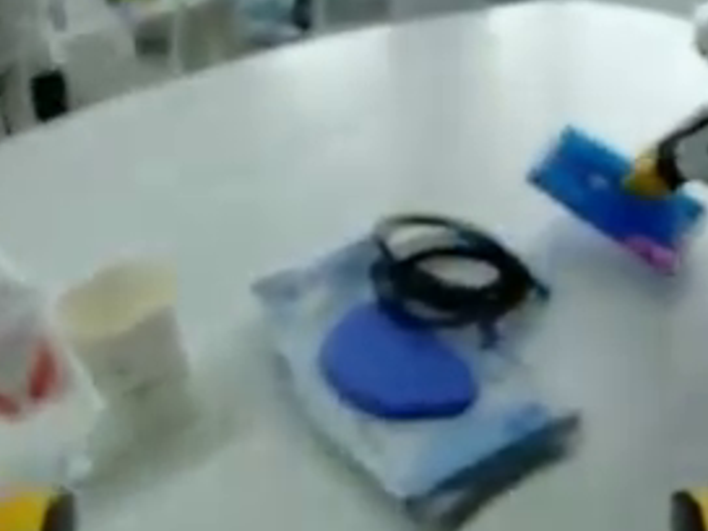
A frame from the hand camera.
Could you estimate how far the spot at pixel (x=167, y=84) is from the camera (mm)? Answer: 1086
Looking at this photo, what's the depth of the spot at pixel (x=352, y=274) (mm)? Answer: 406
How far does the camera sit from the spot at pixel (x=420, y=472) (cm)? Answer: 26.2
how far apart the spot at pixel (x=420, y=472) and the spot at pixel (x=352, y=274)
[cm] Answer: 17.7
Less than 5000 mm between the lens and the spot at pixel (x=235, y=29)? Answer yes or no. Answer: Yes.
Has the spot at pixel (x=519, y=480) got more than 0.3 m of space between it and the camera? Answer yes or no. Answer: No.
